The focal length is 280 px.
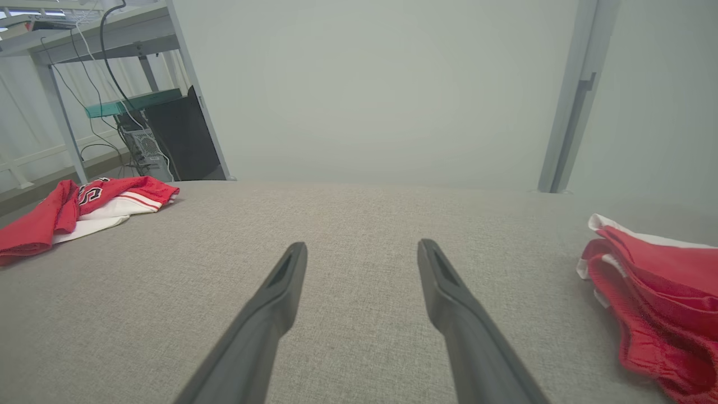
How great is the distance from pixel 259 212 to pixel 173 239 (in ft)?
0.382

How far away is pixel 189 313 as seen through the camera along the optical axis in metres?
0.258

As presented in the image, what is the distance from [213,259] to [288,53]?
2.030 ft

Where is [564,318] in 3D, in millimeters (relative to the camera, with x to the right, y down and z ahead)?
(164, 74, 215)

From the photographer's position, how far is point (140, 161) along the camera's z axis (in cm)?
150.1

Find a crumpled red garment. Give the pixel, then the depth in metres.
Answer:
(656, 281), 0.168 metres

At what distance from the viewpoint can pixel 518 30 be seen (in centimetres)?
54.6

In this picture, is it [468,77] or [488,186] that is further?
[488,186]

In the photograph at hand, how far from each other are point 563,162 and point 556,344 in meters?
0.614

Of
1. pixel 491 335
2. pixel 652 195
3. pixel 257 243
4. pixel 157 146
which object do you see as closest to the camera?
pixel 491 335

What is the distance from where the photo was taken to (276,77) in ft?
2.463

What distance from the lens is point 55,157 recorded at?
1988 millimetres

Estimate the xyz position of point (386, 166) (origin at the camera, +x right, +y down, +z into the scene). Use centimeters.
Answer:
(8.1, -16.7, 79.2)

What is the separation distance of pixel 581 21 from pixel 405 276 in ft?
2.087

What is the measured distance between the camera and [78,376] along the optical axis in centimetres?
22.2

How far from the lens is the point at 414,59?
0.631m

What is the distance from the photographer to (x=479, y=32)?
568 millimetres

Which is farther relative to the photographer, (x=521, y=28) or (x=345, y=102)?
(x=345, y=102)
